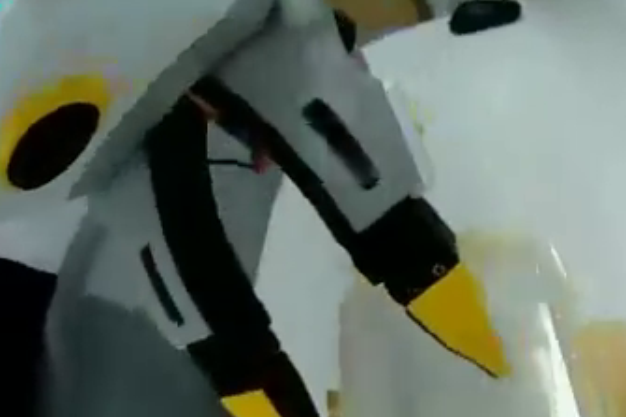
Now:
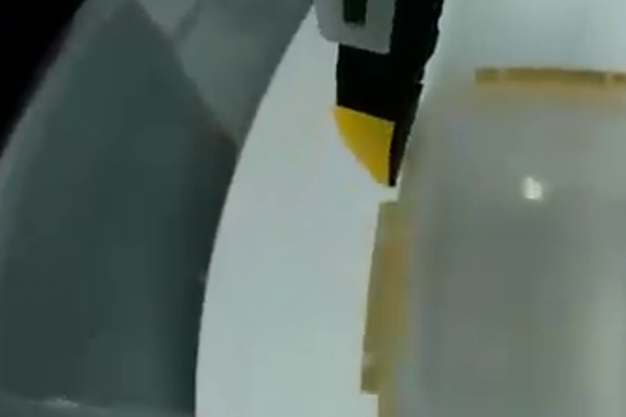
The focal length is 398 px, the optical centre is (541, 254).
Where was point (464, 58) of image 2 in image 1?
hidden
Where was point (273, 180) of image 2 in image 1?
hidden
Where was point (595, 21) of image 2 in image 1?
[499, 156]
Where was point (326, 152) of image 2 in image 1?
[309, 335]
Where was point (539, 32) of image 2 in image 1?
[453, 185]
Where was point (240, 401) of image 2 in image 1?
out of view
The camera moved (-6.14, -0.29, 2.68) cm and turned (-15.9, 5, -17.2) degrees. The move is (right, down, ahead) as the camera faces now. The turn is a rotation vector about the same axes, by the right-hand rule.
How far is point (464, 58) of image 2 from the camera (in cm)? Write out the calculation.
Same point in image 1: hidden, so can't triangulate
Depth ~ 23.2 cm
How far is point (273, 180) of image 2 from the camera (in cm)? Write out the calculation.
Same point in image 1: hidden, so can't triangulate
Depth ~ 19.9 cm
